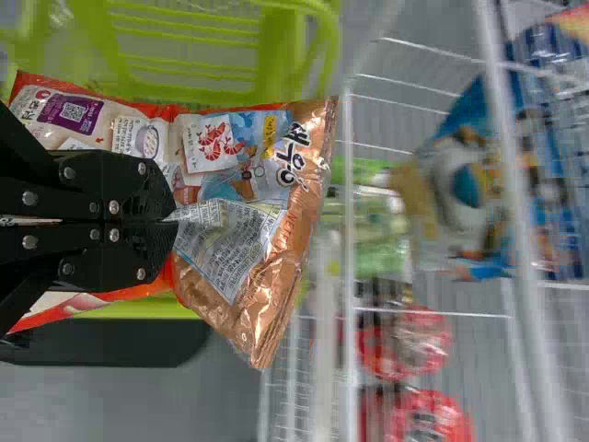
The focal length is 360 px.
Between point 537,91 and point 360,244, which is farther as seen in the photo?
point 360,244

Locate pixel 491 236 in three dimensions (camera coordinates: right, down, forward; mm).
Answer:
(215, 19, 402)

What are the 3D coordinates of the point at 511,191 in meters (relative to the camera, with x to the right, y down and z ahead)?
(0.136, -0.018, 0.230)

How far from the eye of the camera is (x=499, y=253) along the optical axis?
0.398 metres

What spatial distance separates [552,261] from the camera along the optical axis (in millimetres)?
352

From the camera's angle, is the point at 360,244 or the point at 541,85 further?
the point at 360,244

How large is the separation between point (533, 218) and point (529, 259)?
0.181 metres

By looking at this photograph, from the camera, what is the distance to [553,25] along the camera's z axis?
0.366 m

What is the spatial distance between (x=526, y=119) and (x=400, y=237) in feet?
1.413

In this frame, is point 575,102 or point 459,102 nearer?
point 575,102

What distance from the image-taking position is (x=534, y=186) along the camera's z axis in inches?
14.29

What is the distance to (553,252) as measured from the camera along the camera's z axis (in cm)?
35.0

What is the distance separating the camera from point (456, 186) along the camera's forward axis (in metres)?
0.435

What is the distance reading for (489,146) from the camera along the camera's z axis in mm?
408

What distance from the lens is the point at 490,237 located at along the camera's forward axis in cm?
40.3

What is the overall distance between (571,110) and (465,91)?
0.448ft

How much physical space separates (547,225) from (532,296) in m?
0.185
